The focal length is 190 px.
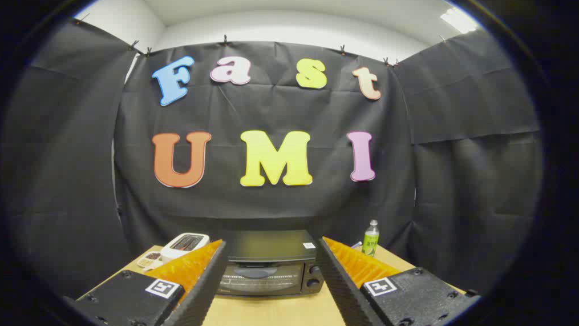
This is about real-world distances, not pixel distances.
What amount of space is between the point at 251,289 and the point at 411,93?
1.661 metres

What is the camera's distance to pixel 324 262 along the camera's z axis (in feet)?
0.391

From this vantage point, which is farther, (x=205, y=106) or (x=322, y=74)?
(x=322, y=74)

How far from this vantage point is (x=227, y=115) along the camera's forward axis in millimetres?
967

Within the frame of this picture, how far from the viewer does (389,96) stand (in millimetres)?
1168

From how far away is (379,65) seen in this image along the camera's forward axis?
49.03 inches

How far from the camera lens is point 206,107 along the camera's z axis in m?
0.945

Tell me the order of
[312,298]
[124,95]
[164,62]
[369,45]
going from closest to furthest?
[312,298] < [124,95] < [164,62] < [369,45]

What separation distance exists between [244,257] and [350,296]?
0.467m

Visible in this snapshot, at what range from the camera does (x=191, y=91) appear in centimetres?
93.8

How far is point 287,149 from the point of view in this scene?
3.211ft

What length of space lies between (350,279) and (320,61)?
1.421 metres

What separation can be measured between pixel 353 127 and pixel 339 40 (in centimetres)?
97.4

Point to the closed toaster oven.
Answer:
(268, 265)

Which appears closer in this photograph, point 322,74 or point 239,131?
point 239,131

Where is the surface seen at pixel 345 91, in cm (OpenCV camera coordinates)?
(38.1, -54.7, 113.1)

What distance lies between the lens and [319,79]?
1.117m

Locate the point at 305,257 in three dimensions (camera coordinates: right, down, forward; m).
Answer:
(0.050, 0.297, 0.452)
